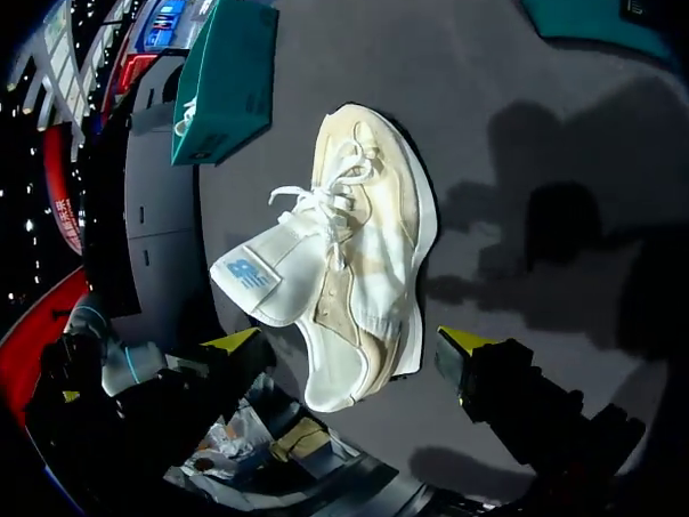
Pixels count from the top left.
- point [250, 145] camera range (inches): 17.0
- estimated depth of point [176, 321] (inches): 81.5
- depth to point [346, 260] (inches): 6.8
